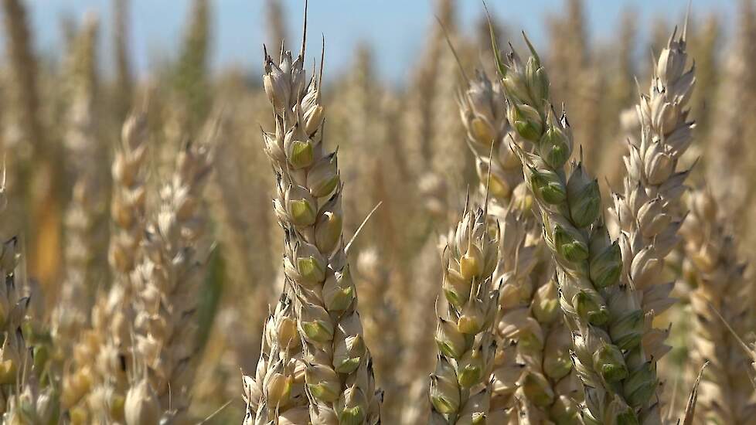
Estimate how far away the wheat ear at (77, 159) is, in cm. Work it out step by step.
Opposite edges: (90, 15), (71, 342)
Real span ≈ 11.9 cm
Apparent span = √((90 − 71)² + (342 − 15)²) = 328 px
Focal length ≈ 1350 px
Depth = focal length × real span / apparent span = 1350 × 11.9 / 328 = 49.0 cm
